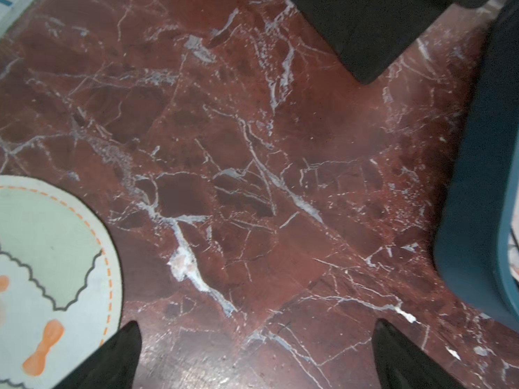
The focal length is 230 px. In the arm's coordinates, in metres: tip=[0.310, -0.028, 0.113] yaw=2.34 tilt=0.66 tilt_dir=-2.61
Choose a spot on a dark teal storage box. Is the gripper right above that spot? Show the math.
Dark teal storage box: at (516, 76)
Where the gripper would land: (233, 284)
Error right in the image: about 0.217 m
Error up in the image: about 0.154 m
Image right, in the arm's axes = (cos(yaw), sin(yaw)) = (cos(2.34), sin(2.34)) = (-0.696, 0.718)
Image up, in the arm's axes = (-sin(yaw), cos(yaw)) = (-0.718, -0.696)
Move = error right * image right + error up * image up = 0.217 * (-0.696, 0.718) + 0.154 * (-0.718, -0.696) = (-0.262, 0.049) m
Goal = tip + move = (0.310, -0.028) + (-0.262, 0.049) = (0.048, 0.021) m
Distance to move = sqrt((-0.262)^2 + 0.049^2) = 0.267 m
Lined up (within 0.02 m)? 0.267 >= 0.02, so no
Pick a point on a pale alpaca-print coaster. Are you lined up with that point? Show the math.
Pale alpaca-print coaster: at (23, 281)
Where the gripper would land: (233, 284)
Error right in the image: about -0.154 m
Error up in the image: about 0.006 m
Image right, in the arm's axes = (cos(yaw), sin(yaw)) = (cos(2.34), sin(2.34)) = (-0.696, 0.718)
Image up, in the arm's axes = (-sin(yaw), cos(yaw)) = (-0.718, -0.696)
Move = error right * image right + error up * image up = -0.154 * (-0.696, 0.718) + 0.006 * (-0.718, -0.696) = (0.103, -0.115) m
Goal = tip + move = (0.310, -0.028) + (0.103, -0.115) = (0.413, -0.143) m
Distance to move = sqrt(0.103^2 + (-0.115)^2) = 0.154 m
Lined up (within 0.02 m)? 0.154 >= 0.02, so no
